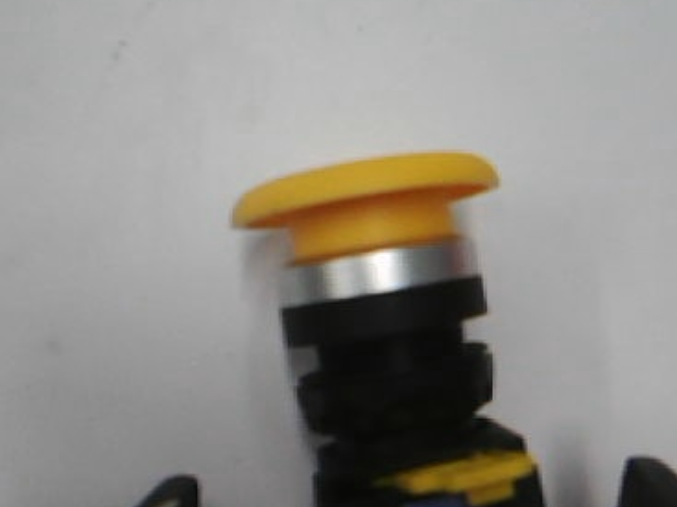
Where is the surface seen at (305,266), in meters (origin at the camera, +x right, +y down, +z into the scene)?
(-0.004, 0.002, 0.112)

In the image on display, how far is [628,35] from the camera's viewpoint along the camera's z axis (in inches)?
5.35

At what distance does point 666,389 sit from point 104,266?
0.085 m

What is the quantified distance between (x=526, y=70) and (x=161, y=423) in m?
0.074

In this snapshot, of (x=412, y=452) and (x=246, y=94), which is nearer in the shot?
(x=412, y=452)

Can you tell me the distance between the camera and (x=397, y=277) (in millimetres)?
108

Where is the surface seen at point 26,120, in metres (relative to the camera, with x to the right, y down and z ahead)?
(-0.043, -0.018, 0.131)

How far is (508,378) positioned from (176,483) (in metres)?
0.050

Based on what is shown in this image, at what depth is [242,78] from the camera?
5.24 inches

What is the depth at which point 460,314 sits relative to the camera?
0.110 m

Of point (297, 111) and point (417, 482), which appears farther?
point (297, 111)

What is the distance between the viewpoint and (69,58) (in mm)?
132

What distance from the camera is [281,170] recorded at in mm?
133

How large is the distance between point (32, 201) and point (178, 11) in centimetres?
3.4

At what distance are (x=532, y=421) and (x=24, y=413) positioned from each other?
0.236ft

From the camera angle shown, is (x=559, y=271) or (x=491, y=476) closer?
(x=491, y=476)

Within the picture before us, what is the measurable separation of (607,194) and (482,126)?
0.022 metres

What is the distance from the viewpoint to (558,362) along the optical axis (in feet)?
0.435

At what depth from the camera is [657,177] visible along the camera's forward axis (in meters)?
0.135

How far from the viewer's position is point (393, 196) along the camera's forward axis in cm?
11.0

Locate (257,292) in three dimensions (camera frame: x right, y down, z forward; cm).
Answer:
(-1.2, 0.6, 13.2)
